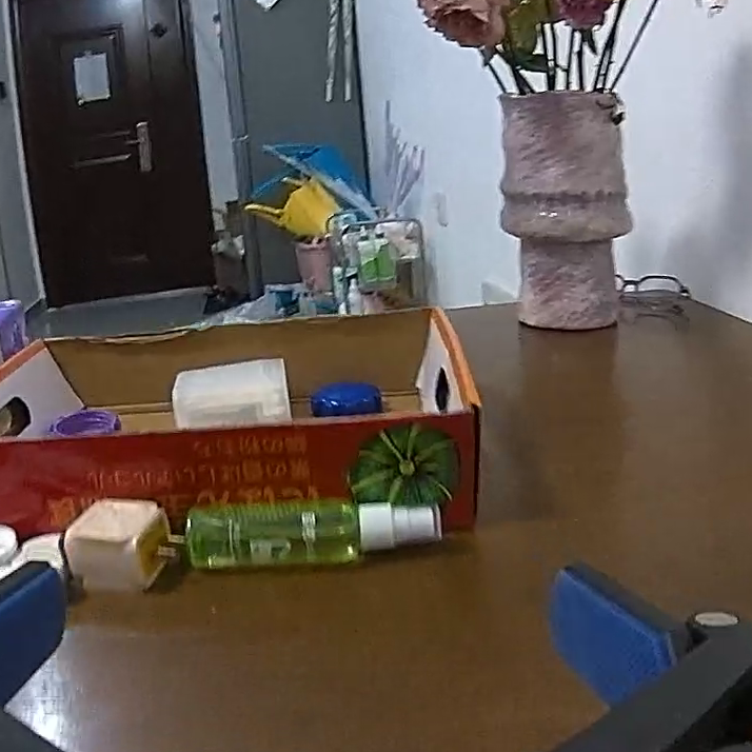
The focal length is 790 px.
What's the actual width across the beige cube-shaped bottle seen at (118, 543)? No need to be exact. Around 5 cm across.
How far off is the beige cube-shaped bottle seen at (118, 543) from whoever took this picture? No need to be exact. I'd estimate 38 cm.
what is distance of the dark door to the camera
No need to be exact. Close to 480 cm.
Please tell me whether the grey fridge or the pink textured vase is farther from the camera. The grey fridge is more distant.
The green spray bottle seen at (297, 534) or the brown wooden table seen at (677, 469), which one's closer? The nearer one is the green spray bottle.
